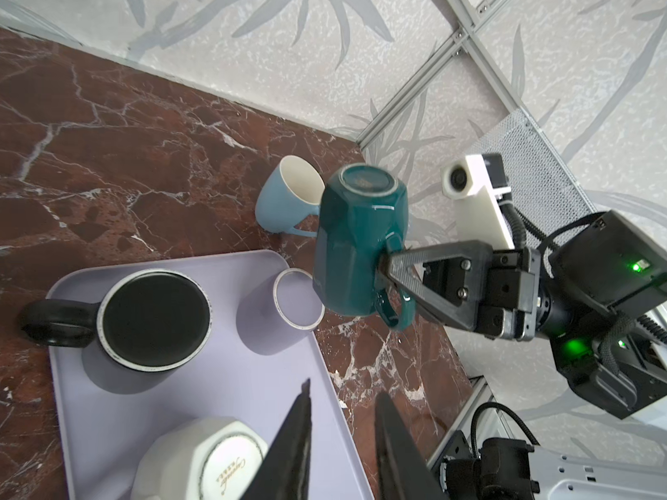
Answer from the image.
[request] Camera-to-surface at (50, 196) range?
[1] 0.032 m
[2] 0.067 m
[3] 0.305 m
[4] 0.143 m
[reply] [3] 0.305 m
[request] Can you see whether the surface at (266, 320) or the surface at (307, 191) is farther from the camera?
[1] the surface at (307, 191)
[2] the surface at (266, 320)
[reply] [1] the surface at (307, 191)
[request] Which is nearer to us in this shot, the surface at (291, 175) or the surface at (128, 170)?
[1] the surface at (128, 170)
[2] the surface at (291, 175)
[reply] [1] the surface at (128, 170)
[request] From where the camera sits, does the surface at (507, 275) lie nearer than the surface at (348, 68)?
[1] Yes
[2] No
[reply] [1] Yes
